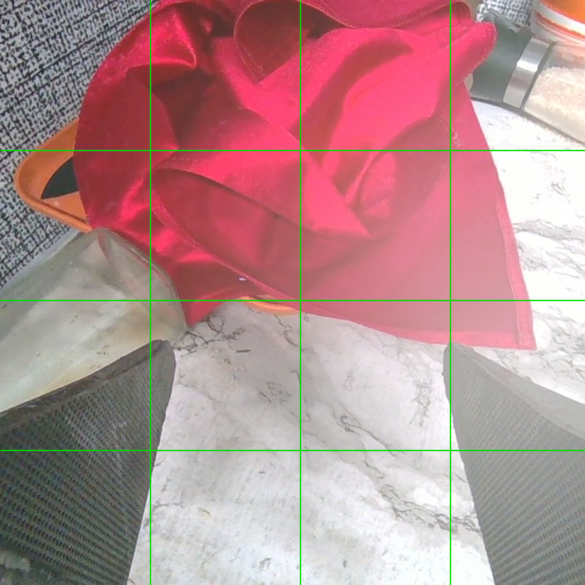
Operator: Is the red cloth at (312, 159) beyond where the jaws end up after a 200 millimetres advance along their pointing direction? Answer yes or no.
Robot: no
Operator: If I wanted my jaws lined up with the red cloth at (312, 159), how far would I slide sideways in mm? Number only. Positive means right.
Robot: 7
